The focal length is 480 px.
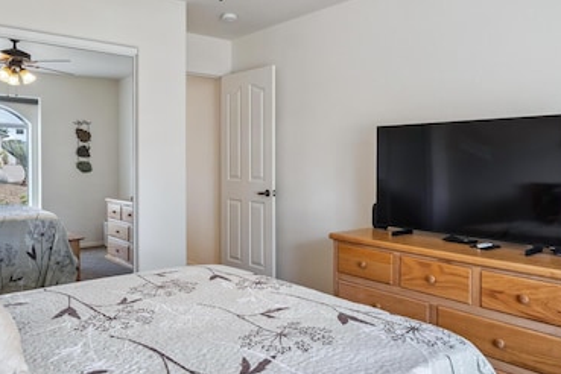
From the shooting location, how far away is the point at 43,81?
3122mm

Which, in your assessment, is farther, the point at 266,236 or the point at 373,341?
the point at 266,236

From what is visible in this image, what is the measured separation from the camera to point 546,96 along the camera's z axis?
2.74 m

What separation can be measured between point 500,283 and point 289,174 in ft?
7.47

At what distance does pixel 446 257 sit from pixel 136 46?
2.60 metres

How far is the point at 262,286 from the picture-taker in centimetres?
204

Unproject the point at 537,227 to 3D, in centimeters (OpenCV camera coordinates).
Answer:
(131, 20, 252)

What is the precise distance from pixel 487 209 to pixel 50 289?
7.35 ft

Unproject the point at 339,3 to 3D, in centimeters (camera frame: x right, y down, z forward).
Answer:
(48, -148, 378)

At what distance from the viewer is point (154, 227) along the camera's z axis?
3676 millimetres

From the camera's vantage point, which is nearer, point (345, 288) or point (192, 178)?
point (345, 288)

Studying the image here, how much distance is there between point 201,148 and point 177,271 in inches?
123

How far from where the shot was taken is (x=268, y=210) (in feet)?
14.3

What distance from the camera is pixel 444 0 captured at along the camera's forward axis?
10.3ft

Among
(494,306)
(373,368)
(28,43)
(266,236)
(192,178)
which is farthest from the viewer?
(192,178)

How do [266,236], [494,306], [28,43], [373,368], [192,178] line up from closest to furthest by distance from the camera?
[373,368] → [494,306] → [28,43] → [266,236] → [192,178]

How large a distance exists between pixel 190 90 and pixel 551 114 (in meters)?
3.70

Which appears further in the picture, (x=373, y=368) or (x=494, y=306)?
(x=494, y=306)

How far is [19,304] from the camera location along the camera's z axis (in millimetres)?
1762

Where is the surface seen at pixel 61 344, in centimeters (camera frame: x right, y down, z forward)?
(-63, 45, 139)

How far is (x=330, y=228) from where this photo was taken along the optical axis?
4019mm

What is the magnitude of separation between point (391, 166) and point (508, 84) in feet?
2.79

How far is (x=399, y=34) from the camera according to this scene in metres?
3.42
